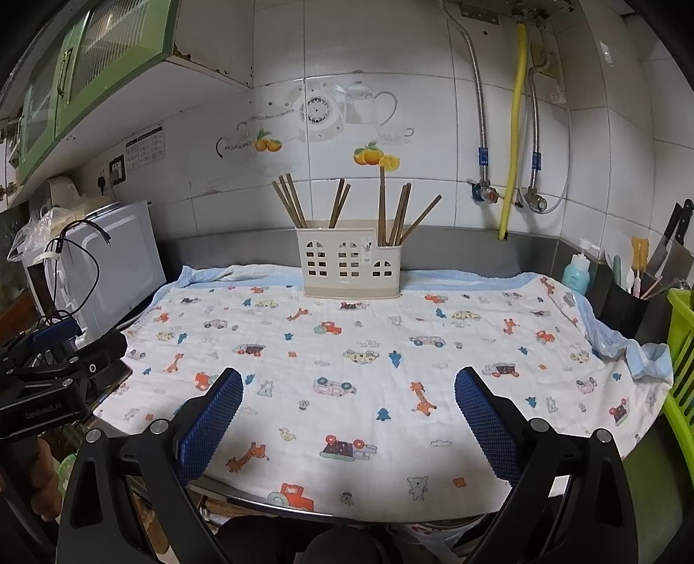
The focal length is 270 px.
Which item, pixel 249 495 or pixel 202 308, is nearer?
pixel 249 495

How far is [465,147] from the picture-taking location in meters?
0.511

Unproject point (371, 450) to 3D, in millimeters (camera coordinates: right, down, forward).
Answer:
(25, 175, 240)

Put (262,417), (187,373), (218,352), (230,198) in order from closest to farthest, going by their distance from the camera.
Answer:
1. (262,417)
2. (187,373)
3. (218,352)
4. (230,198)

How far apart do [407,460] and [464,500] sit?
0.076 metres

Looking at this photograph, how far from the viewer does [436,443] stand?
0.240 m

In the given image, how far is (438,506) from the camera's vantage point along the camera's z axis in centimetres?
17.2

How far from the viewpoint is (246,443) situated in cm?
24.6

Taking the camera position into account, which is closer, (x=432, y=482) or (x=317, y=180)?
(x=432, y=482)

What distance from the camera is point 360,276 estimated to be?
1.682 ft

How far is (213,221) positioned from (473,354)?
2.192ft

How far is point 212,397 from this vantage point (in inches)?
3.17

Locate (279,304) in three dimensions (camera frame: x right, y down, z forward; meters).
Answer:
(-0.133, 0.045, 0.521)

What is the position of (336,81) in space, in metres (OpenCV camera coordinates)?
(-0.023, -0.443, 0.474)

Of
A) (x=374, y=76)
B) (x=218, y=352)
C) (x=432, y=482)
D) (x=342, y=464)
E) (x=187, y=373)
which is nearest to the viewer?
(x=432, y=482)

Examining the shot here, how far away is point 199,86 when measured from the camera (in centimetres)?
37.2

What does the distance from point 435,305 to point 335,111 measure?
462mm

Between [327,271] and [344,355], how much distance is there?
7.35 inches

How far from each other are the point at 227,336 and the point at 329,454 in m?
0.284

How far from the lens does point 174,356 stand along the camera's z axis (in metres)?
0.376

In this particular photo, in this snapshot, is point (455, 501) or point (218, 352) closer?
point (455, 501)

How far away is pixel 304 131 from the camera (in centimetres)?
53.1

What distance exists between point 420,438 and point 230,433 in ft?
0.712
